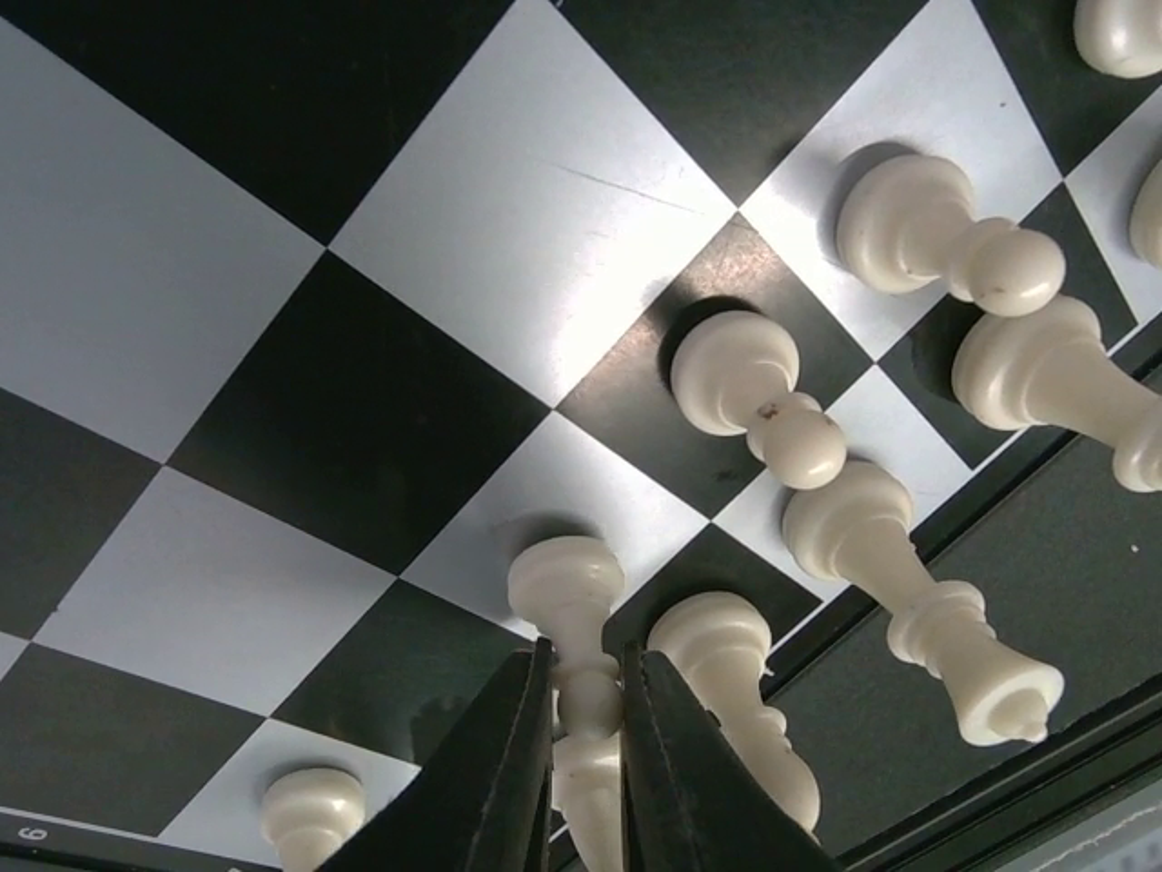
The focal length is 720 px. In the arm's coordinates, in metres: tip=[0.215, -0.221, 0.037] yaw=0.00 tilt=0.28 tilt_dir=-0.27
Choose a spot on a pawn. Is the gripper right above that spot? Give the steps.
Pawn: pixel (910, 231)
Where the gripper would land: (566, 618)
Error right in the picture ~ 0.037 m
Error up in the picture ~ 0.058 m
Picture right, in the arm's axes = (cos(yaw), sin(yaw)) = (cos(0.00), sin(0.00)) = (1.000, 0.000)
Picture up, in the arm's axes = (-sin(yaw), cos(yaw)) = (0.000, 1.000)
Move = error right * picture right + error up * picture up = 0.037 * (1.000, 0.000) + 0.058 * (0.000, 1.000) = (0.037, 0.058) m
New position = tip + move = (0.215, -0.221) + (0.037, 0.058) = (0.252, -0.163) m
Length of the move = sqrt(0.037**2 + 0.058**2) = 0.069 m
Lined up (within 0.02 m)? 0.069 >= 0.02, so no
